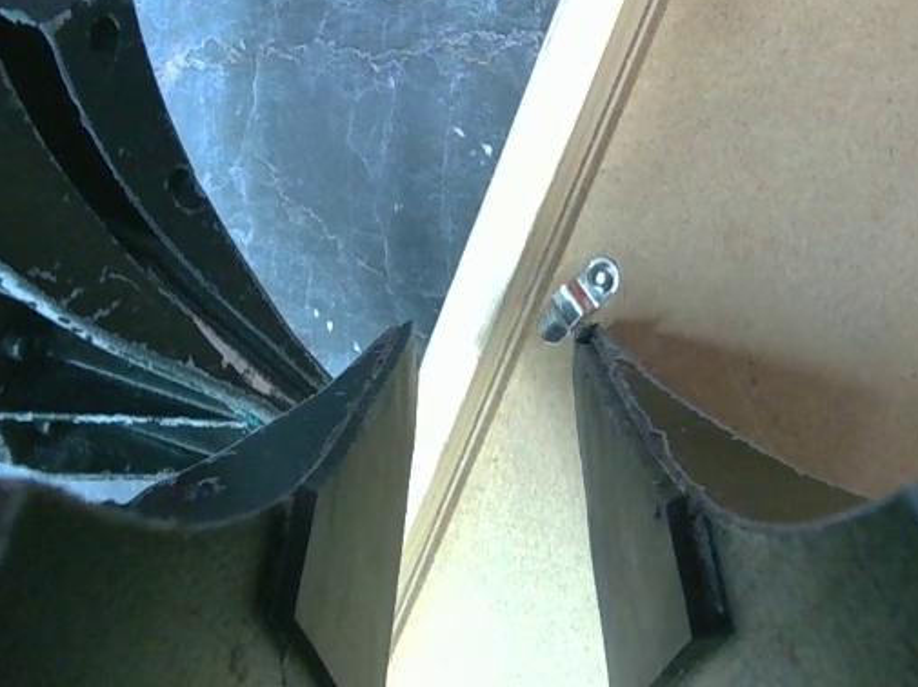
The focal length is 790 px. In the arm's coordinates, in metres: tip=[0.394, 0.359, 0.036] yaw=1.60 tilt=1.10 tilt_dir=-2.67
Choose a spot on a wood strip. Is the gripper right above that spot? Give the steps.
Wood strip: at (520, 269)
Going straight down, the gripper lands at: (544, 338)
Error right in the image ≈ 0.000 m
Error up in the image ≈ 0.014 m
Image right, in the arm's axes = (cos(yaw), sin(yaw)) = (cos(1.60), sin(1.60)) = (-0.029, 1.000)
Image up, in the arm's axes = (-sin(yaw), cos(yaw)) = (-1.000, -0.029)
Move = error right * image right + error up * image up = 0.000 * (-0.029, 1.000) + 0.014 * (-1.000, -0.029) = (-0.014, 0.000) m
Goal = tip + move = (0.394, 0.359) + (-0.014, 0.000) = (0.380, 0.359) m
Distance to move = sqrt((-0.014)^2 + 0.000^2) = 0.014 m
Lined up (within 0.02 m)? 0.014 < 0.02, so yes
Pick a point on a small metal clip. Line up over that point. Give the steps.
Small metal clip: at (589, 288)
Going straight down, the gripper lands at: (544, 338)
Error right in the image ≈ 0.012 m
Error up in the image ≈ 0.010 m
Image right, in the arm's axes = (cos(yaw), sin(yaw)) = (cos(1.60), sin(1.60)) = (-0.029, 1.000)
Image up, in the arm's axes = (-sin(yaw), cos(yaw)) = (-1.000, -0.029)
Move = error right * image right + error up * image up = 0.012 * (-0.029, 1.000) + 0.010 * (-1.000, -0.029) = (-0.010, 0.012) m
Goal = tip + move = (0.394, 0.359) + (-0.010, 0.012) = (0.384, 0.371) m
Distance to move = sqrt((-0.010)^2 + 0.012^2) = 0.016 m
Lined up to begin with (within 0.02 m)? 0.016 < 0.02, so yes
